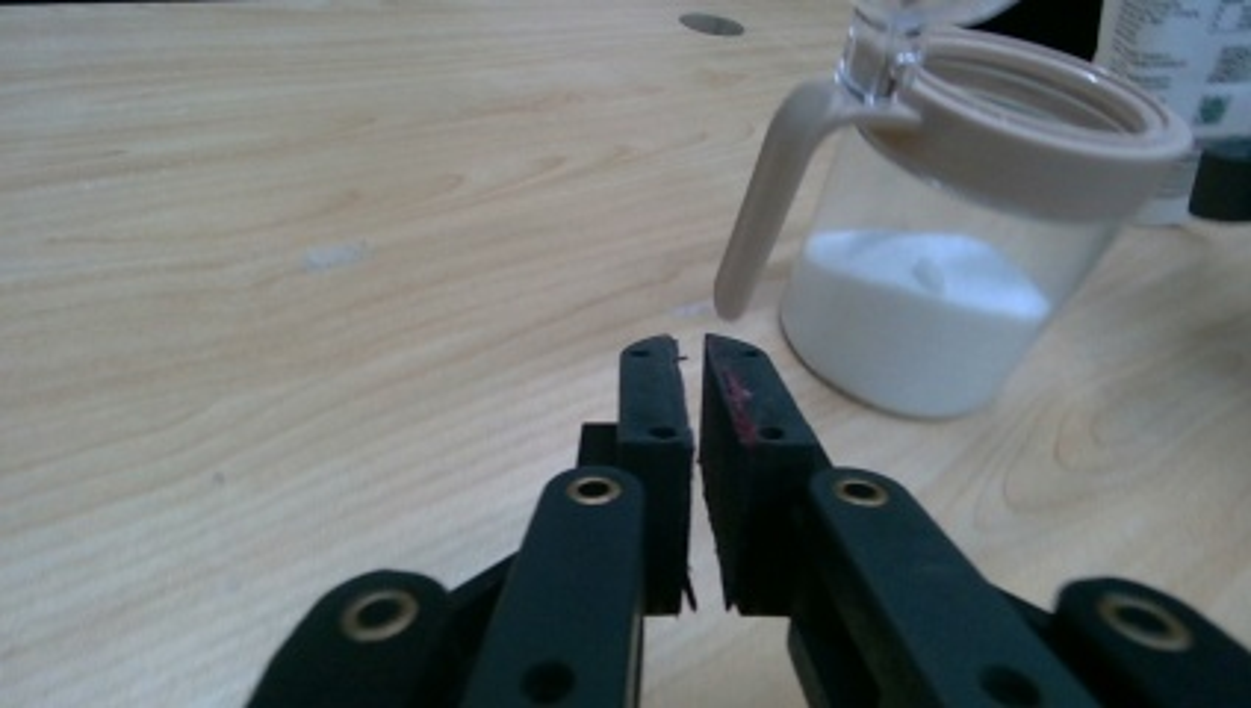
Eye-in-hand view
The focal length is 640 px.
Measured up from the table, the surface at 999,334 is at 1.4 inches.
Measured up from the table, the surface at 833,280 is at 1.3 inches.
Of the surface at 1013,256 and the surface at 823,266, the surface at 823,266 is lower.
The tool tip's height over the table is 2.4 inches.
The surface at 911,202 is 2.7 inches above the table.
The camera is 5.6 inches above the table.
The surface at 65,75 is 0.0 inches above the table.
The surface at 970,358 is 1.1 inches above the table.
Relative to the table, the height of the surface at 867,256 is 1.8 inches.
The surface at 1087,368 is 0.0 inches above the table.
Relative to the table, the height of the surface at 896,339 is 1.1 inches.
